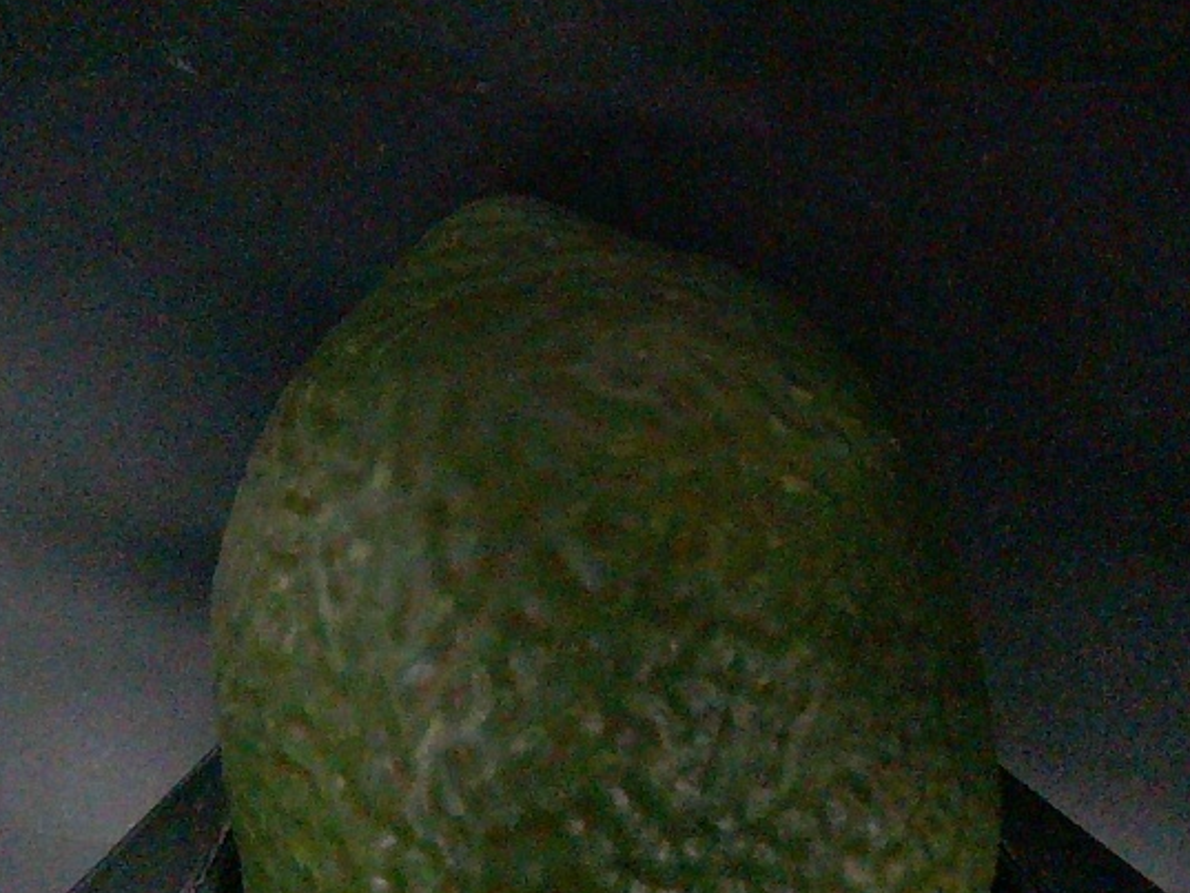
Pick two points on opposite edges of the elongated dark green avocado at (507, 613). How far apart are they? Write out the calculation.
Physical size: about 5.5 cm
Edge pixels: (216, 613), (962, 613)
Size in the image = 962 - 216 = 746 px
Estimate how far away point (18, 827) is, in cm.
11.2
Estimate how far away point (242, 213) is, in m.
0.103
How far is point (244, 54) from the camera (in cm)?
10.1
